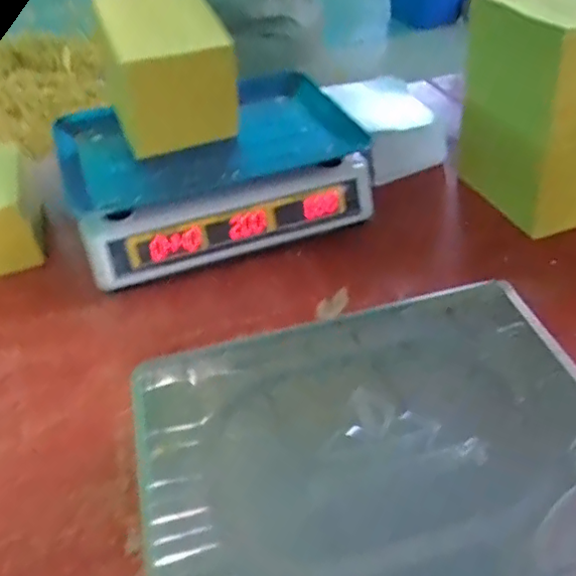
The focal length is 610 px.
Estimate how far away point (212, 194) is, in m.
0.670
